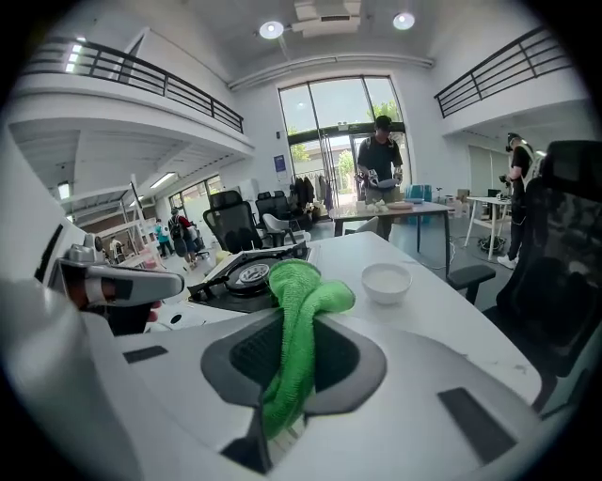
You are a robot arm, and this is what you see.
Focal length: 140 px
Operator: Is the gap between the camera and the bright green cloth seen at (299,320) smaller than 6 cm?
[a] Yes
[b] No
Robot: [b]
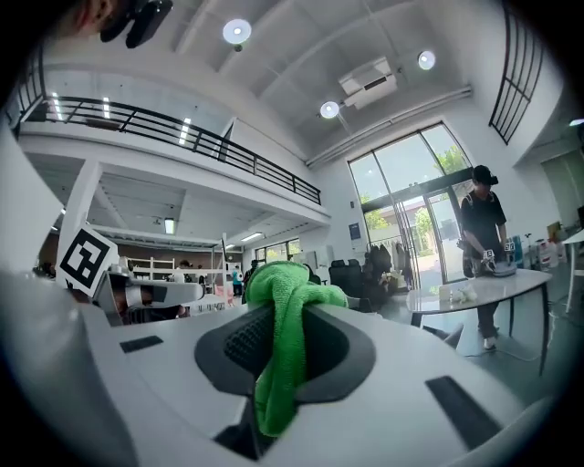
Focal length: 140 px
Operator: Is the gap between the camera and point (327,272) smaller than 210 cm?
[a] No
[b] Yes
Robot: [a]
